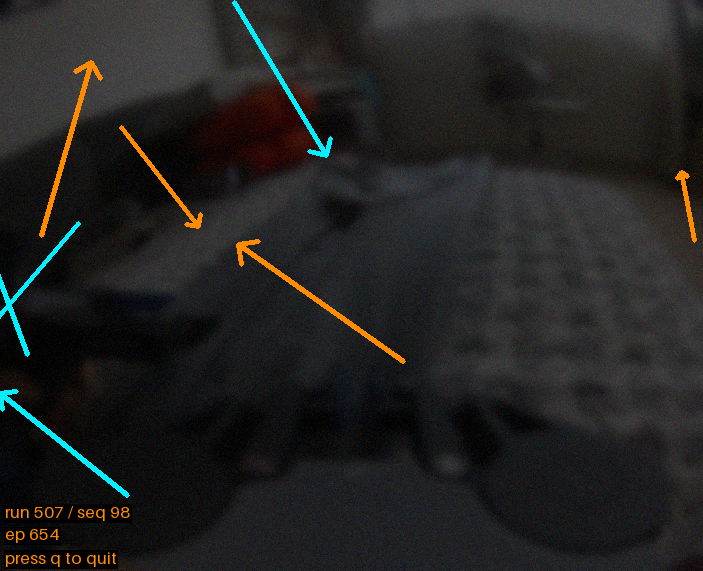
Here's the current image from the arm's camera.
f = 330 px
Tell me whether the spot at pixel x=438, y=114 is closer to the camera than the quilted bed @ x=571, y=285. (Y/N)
N
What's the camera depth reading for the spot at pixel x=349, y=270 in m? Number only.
0.235
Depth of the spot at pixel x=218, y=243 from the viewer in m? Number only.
0.365
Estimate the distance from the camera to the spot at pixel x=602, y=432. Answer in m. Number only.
0.099
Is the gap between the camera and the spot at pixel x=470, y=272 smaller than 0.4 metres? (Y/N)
Y
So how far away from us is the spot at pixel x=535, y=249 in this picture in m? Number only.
0.226
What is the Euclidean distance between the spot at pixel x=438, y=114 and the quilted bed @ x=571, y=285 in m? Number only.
2.298
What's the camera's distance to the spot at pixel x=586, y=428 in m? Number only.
0.104
